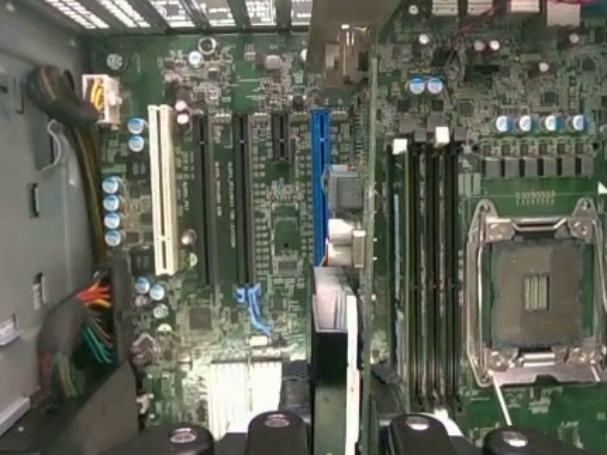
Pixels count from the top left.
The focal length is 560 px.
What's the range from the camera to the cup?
Not in the image.
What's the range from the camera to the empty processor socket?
30.1 centimeters.
